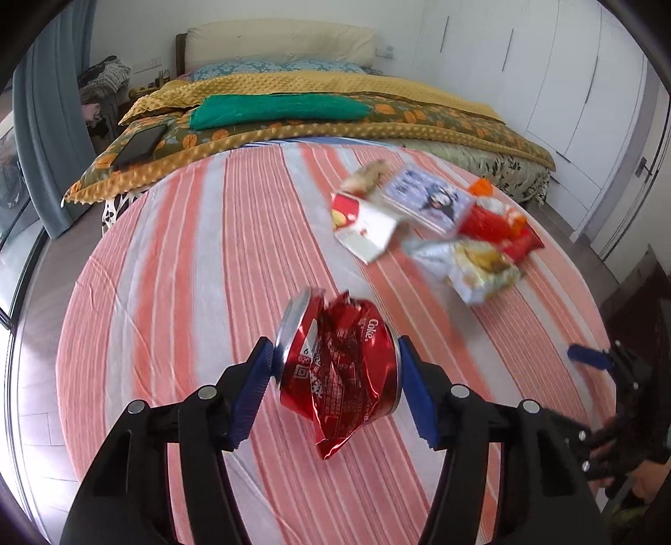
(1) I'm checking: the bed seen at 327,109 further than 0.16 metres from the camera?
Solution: Yes
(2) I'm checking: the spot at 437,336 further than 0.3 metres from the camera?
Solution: No
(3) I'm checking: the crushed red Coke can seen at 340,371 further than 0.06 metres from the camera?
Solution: Yes
